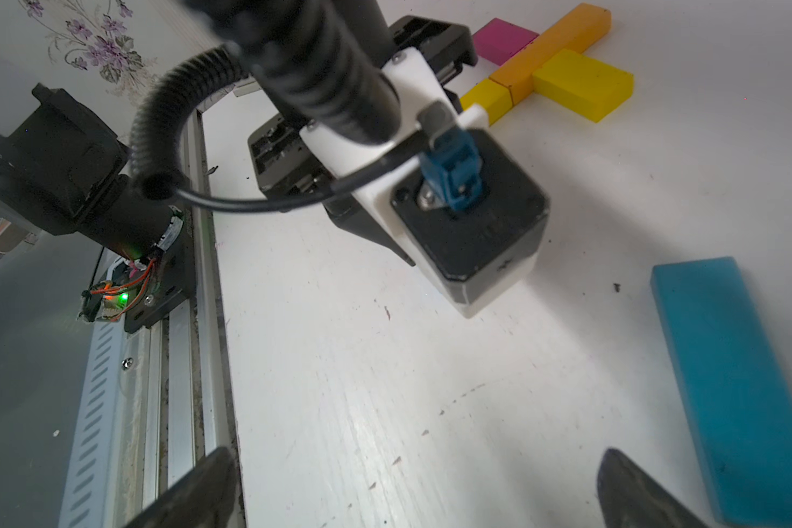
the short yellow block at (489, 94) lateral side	right
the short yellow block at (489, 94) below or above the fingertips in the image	above
